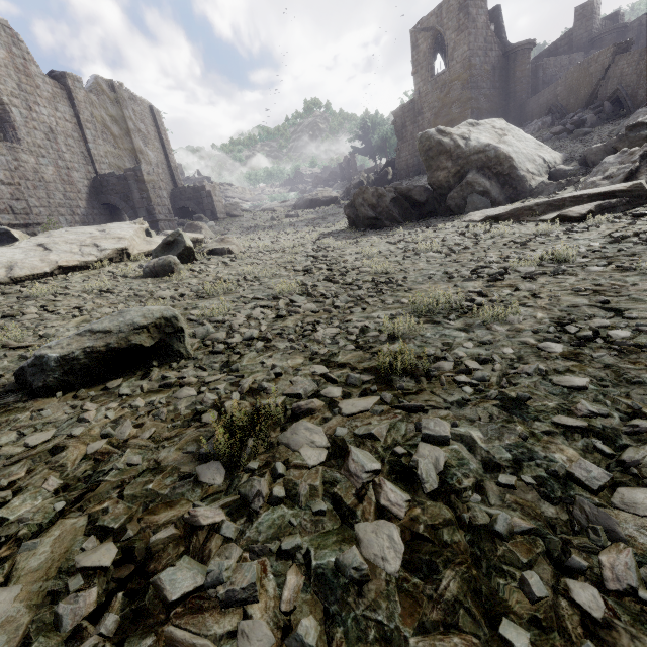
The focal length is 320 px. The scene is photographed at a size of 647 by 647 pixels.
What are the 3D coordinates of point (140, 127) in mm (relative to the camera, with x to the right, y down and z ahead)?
(-14100, -15032, 24859)

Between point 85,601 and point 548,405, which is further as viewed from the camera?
point 548,405

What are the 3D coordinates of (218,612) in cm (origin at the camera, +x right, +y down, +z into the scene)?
(-30, 84, 94)

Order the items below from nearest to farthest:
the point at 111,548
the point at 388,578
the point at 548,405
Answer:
the point at 388,578 → the point at 111,548 → the point at 548,405

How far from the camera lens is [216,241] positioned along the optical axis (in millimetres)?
10820

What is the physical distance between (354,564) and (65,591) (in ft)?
3.07

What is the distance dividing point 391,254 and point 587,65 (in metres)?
20.6

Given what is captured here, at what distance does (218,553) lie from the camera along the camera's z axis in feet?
3.62

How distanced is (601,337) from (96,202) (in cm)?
2422

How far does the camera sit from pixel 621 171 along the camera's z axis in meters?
8.34

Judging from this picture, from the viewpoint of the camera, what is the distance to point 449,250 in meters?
6.61

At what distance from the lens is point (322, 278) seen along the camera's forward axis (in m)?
5.64

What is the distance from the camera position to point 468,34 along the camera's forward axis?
23.2 m

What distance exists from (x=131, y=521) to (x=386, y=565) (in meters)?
0.99

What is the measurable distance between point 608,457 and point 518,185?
539 inches

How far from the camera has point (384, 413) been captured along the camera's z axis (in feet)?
5.67

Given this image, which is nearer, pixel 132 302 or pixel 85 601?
pixel 85 601

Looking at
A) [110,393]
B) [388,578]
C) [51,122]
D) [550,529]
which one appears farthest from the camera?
[51,122]

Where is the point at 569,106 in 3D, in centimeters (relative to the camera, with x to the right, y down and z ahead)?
(1480, -1304, 1945)

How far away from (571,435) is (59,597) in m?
1.99

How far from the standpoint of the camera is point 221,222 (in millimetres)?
27250

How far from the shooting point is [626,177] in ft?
26.3
